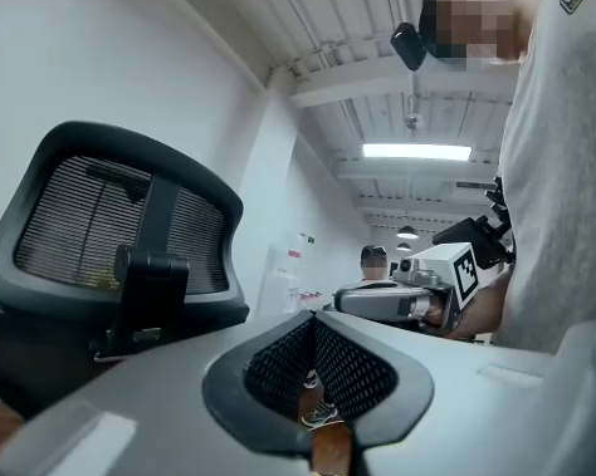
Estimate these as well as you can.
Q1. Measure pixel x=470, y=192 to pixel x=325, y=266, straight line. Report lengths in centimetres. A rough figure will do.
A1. 308

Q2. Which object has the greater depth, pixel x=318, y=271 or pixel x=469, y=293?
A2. pixel x=318, y=271

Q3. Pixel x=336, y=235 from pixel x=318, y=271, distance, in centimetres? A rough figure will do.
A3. 90

